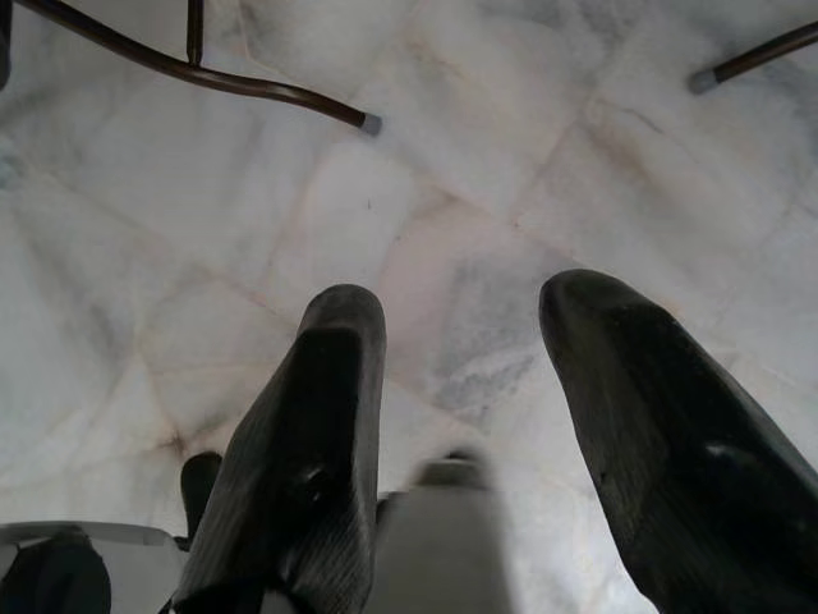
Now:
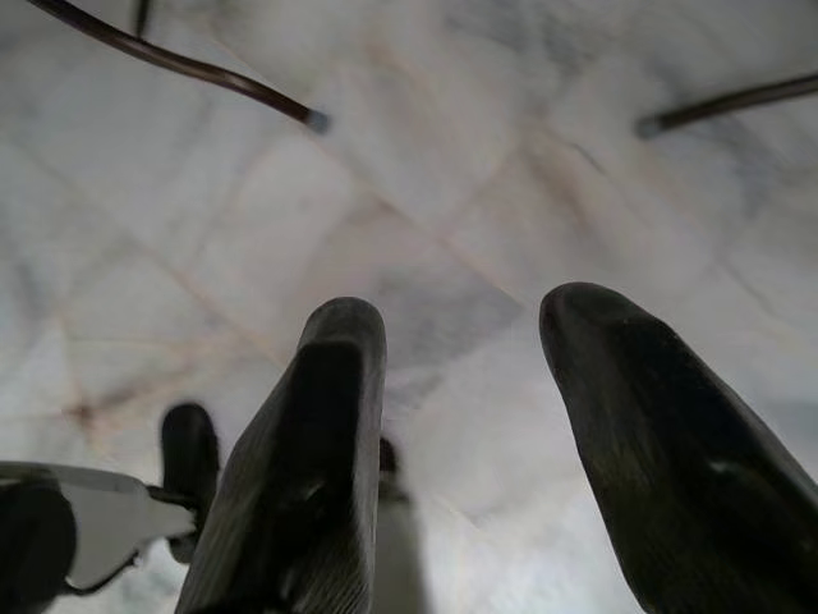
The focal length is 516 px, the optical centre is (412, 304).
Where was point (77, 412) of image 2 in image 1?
[172, 444]
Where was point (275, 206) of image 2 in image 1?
[339, 213]
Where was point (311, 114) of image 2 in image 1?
[362, 116]
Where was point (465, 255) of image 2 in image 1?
[538, 233]
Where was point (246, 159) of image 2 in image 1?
[302, 171]
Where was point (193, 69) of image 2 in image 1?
[249, 88]
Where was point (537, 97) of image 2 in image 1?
[584, 69]
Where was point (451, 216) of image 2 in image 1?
[517, 198]
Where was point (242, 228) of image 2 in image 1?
[309, 239]
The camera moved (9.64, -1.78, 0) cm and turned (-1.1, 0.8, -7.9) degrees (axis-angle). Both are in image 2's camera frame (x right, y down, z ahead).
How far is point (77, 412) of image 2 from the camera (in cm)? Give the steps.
In image 1: (172, 444)
Lens distortion: small
Without the rotation = (172, 444) rotated by (1.1, -0.8, 7.9) degrees = (148, 400)
Disparity in x = 148 - 77 = 71 px
Pixels from centre = 148 - 412 = -264 px
Depth = (focal length * move right - pixels from centre * move ahead) / disparity = (516 * 9.64 - (-264) * 0) / 71 = (4974.24 - 0) / 71 = 4974.24 / 71 = 70.1 cm
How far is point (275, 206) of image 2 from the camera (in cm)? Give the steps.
In image 1: (339, 213)
Lens distortion: small
Without the rotation = (339, 213) rotated by (1.1, -0.8, 7.9) degrees = (345, 193)
Disparity in x = 345 - 275 = 70 px
Pixels from centre = 345 - 412 = -67 px
Depth = (focal length * move right - pixels from centre * move ahead) / disparity = (516 * 9.64 - (-67) * 0) / 70 = (4974.24 - 0) / 70 = 4974.24 / 70 = 71.1 cm
